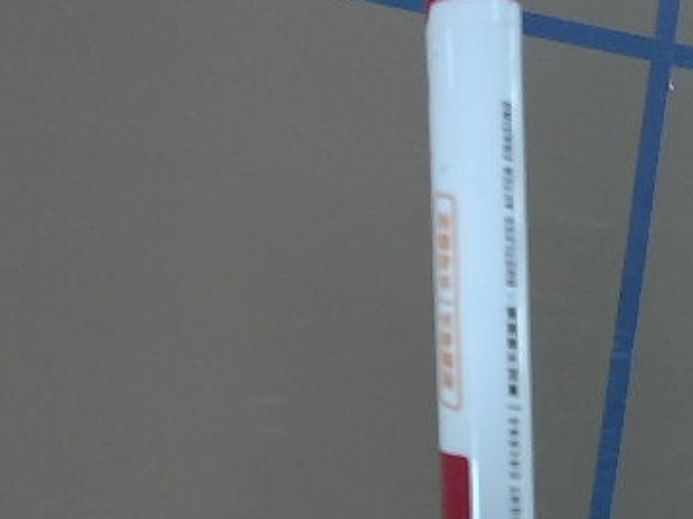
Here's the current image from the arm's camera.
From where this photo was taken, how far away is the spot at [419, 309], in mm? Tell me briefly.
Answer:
The depth of the spot at [419, 309] is 382 mm.
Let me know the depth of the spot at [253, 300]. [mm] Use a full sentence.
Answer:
The distance between the lens and the spot at [253, 300] is 373 mm.
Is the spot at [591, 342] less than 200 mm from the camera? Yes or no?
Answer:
no
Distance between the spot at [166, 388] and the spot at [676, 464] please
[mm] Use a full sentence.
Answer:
The actual distance between the spot at [166, 388] and the spot at [676, 464] is close to 228 mm.
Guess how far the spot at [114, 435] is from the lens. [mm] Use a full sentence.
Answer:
In this image, the depth of the spot at [114, 435] is roughly 367 mm.
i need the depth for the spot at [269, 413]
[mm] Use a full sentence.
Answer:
The camera sees the spot at [269, 413] at a depth of 374 mm.
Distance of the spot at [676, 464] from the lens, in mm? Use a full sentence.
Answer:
Seen from the camera, the spot at [676, 464] lies at a depth of 397 mm.
